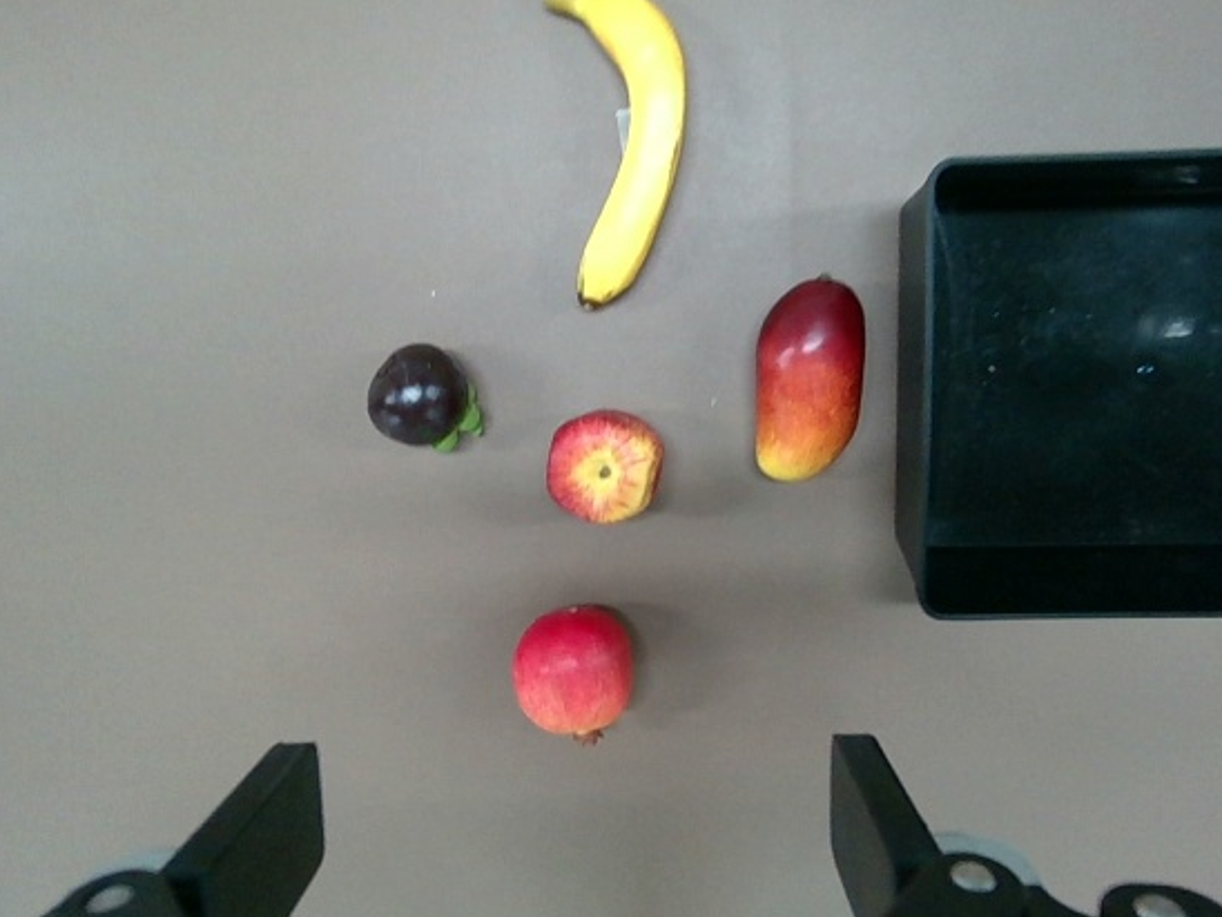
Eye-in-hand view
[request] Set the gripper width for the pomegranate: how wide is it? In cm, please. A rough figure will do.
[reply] In reality, the pomegranate is 7 cm wide.
